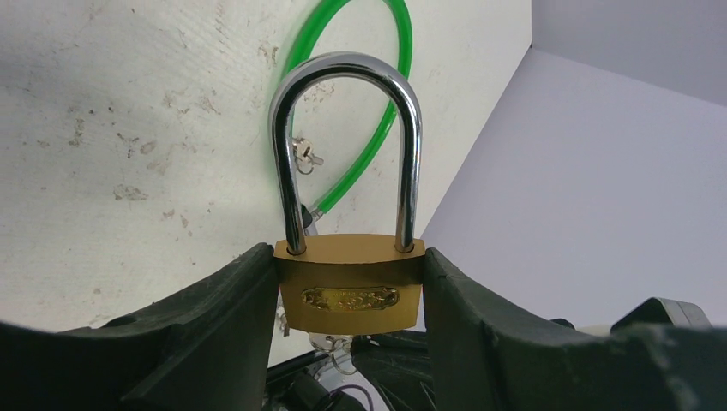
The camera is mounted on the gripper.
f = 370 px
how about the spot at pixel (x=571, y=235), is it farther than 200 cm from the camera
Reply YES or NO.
NO.
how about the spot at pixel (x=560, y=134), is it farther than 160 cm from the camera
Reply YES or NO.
NO.
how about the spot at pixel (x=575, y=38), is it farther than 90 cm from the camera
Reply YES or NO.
NO.
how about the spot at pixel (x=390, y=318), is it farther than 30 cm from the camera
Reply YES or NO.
NO.
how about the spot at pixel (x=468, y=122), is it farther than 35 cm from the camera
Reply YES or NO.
YES.
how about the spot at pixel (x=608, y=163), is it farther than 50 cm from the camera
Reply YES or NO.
YES.
